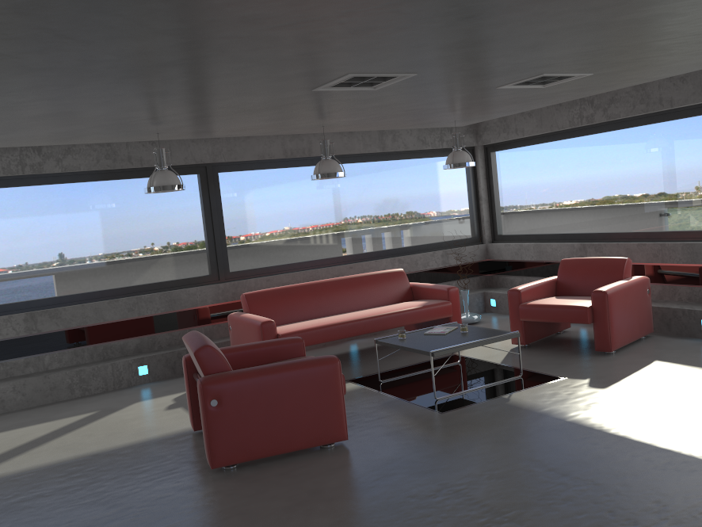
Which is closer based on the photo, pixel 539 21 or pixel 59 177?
pixel 539 21

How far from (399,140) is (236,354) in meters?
5.06

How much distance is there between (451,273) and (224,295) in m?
3.52

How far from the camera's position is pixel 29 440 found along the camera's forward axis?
617 cm

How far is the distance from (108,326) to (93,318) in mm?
185

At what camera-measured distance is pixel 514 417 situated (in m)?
5.47

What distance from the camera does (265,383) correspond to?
4959 mm

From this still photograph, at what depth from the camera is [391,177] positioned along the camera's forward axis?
33.0 feet

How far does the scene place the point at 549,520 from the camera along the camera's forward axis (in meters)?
3.73

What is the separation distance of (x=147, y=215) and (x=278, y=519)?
5.20 m

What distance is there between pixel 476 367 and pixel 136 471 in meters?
3.54

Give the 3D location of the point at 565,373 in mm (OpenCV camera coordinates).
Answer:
(1998, 1026, 6572)

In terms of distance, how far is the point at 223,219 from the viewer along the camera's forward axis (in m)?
8.86

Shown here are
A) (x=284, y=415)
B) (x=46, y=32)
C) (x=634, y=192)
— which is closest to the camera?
(x=46, y=32)

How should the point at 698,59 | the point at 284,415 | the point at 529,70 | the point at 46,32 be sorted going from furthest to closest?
the point at 698,59
the point at 529,70
the point at 284,415
the point at 46,32

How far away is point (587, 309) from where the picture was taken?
7.09 meters

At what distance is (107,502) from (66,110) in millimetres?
2721

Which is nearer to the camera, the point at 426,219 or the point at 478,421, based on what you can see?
the point at 478,421

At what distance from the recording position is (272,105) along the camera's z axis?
5.73 m

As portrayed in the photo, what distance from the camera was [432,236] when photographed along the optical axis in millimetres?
10454

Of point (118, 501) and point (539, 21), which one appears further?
point (118, 501)

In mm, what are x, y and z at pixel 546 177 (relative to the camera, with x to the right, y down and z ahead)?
(2711, -1188, 9781)

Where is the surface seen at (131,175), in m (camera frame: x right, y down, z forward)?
(-2.58, -1.04, 8.24)
